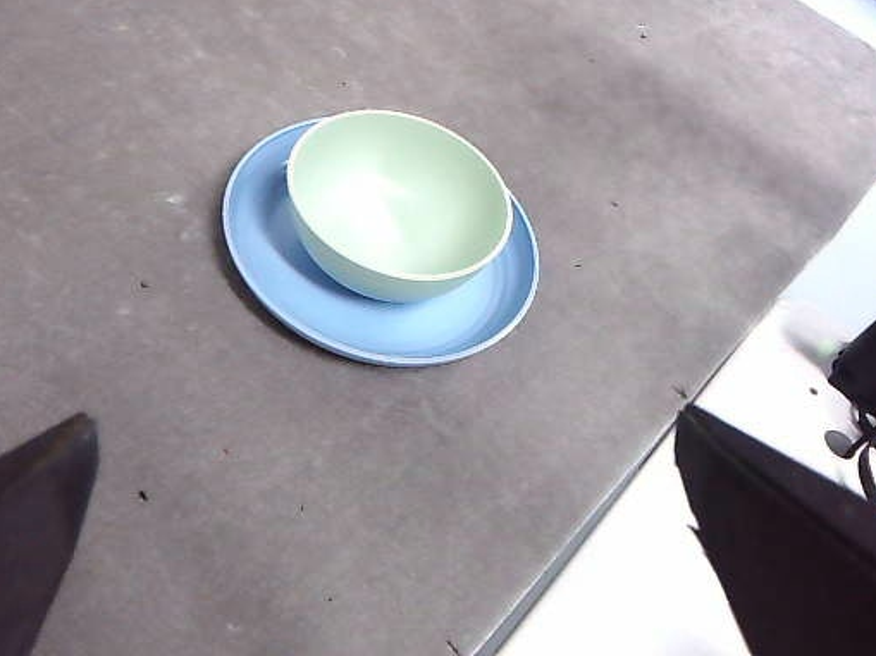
**Which lateral direction decreases the gripper's distance from the blue plate near (451, 328)?**
Right

**From the gripper's fingertips, is the green bowl near (401, 209) farther than 30 cm away in a straight line?**
Yes

**The green bowl near (401, 209) won't move. To reach it, does the blue plate near (451, 328) go up or down in the image?**
Up

